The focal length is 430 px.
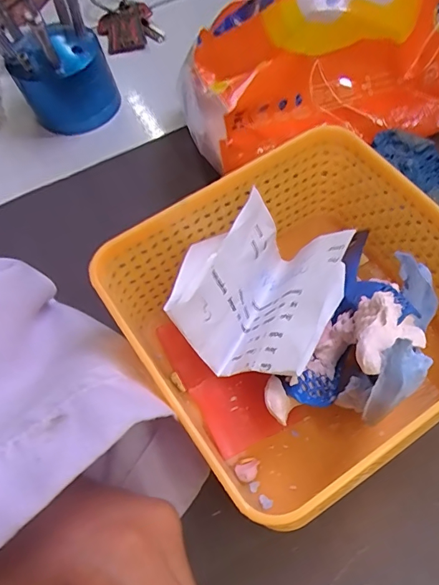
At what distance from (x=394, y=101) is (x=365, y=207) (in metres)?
0.095

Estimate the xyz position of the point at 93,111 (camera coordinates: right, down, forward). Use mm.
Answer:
(-78, -113, 325)

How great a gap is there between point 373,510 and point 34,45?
1.054 feet

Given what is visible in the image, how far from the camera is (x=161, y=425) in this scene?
0.641 feet

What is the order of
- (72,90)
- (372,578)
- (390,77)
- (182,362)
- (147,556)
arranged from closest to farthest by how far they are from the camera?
(147,556), (372,578), (182,362), (390,77), (72,90)

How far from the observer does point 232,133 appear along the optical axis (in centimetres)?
24.9

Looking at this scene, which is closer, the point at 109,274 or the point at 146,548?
the point at 146,548

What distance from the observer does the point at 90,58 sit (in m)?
0.313

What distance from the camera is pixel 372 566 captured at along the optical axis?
15.5cm

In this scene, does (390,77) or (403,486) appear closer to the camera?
(403,486)

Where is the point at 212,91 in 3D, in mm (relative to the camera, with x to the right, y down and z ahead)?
(0, -96, 240)

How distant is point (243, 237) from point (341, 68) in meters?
0.137

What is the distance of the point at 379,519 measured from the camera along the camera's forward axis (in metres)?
0.165

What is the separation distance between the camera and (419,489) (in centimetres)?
16.8

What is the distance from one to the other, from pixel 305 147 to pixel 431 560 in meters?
0.189

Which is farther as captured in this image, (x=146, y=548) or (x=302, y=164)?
(x=302, y=164)

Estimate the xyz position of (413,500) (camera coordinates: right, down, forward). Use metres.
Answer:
(0.085, 0.091, 0.166)

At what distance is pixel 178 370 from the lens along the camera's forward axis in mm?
208

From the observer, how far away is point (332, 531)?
0.165 m

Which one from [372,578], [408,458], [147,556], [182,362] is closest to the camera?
[147,556]

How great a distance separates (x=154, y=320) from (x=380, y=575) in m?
0.160

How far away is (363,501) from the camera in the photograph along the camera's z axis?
0.554 ft

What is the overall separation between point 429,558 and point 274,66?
25.1 centimetres
